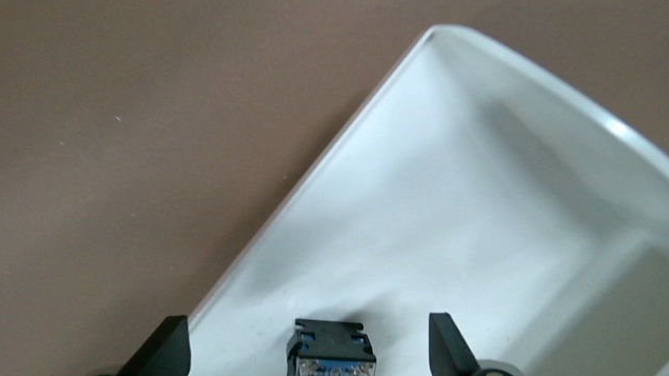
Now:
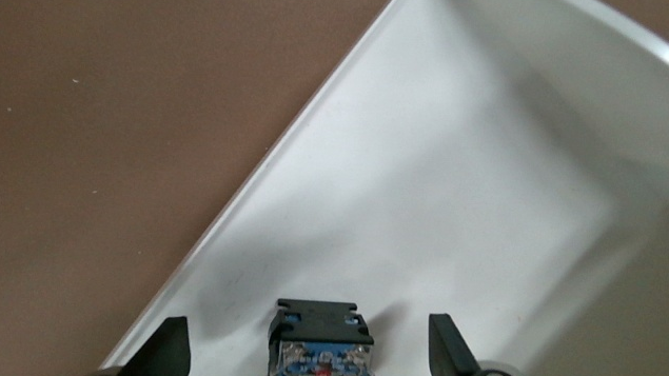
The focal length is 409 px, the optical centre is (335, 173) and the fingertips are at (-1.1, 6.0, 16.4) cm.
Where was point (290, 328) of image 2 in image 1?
[306, 346]
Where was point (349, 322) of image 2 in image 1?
[356, 342]
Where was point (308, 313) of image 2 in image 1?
[320, 332]
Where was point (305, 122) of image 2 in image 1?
[328, 162]
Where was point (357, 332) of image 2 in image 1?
[362, 351]
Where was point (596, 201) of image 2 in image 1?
[579, 237]
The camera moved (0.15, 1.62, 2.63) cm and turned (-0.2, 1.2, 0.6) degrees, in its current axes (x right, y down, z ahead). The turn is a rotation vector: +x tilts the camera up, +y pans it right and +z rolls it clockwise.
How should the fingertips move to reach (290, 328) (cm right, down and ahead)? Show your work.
Match in image 1: (306, 346)
Lens distortion: small, but there's too little parallax to triangulate reliably
Depth ≈ 14.4 cm
Right of the camera = (x − centre x) × depth ÷ focal length = (290 − 335) × 14.4 ÷ 409 = -1.6 cm
Down from the camera = (y − centre y) × depth ÷ focal length = (328 − 173) × 14.4 ÷ 409 = 5.5 cm
From the fingertips = (right, down, depth) − fingertips = (-1.6, 5.5, 14.4) − (-1.1, 6.0, 16.4) = (-0.5, -0.5, -2.0) cm
Would closing now pinch that exact spot? yes
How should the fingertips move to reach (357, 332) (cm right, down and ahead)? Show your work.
Match in image 1: (362, 351)
Lens distortion: small, but there's too little parallax to triangulate reliably
Depth ≈ 14.7 cm
Right of the camera = (x − centre x) × depth ÷ focal length = (357 − 335) × 14.7 ÷ 409 = 0.8 cm
Down from the camera = (y − centre y) × depth ÷ focal length = (332 − 173) × 14.7 ÷ 409 = 5.7 cm
From the fingertips = (right, down, depth) − fingertips = (0.8, 5.7, 14.7) − (-1.1, 6.0, 16.4) = (1.9, -0.3, -1.7) cm
Would closing now pinch that exact spot? yes
